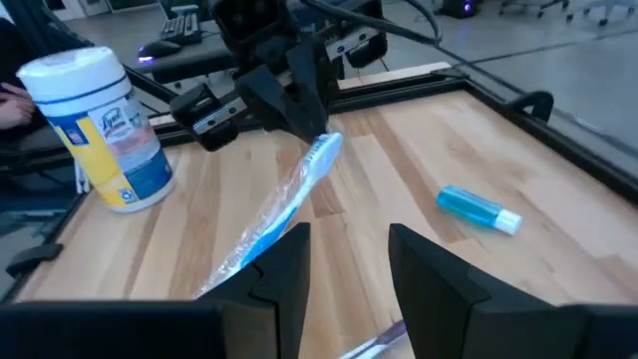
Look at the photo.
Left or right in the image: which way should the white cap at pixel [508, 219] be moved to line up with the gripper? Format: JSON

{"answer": "left"}

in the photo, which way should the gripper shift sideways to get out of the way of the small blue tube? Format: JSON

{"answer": "left"}

